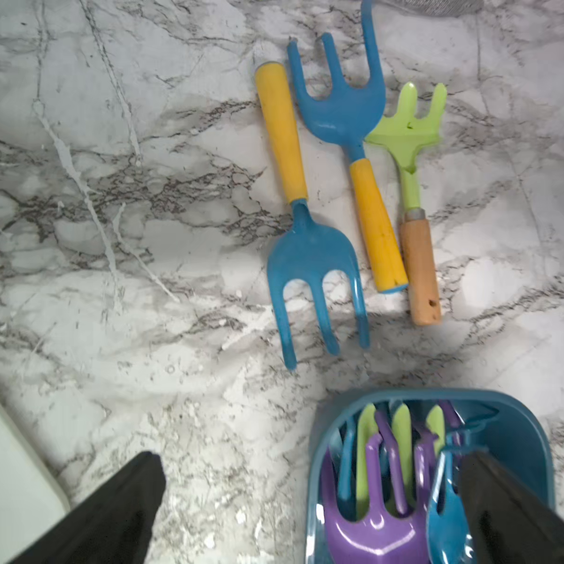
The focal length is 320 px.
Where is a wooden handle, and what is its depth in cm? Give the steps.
Pixel: (413, 230)
Opposite edges: (413, 220), (428, 324)
Apparent span = sqrt((428 - 413)**2 + (324 - 220)**2) = 105 px
Physical span ~ 7.8 cm
Depth = focal length * physical span / apparent span = 320 * 7.8 / 105 = 23.8 cm
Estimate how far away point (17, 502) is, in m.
0.202
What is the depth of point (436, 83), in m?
0.285
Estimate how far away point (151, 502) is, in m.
0.089
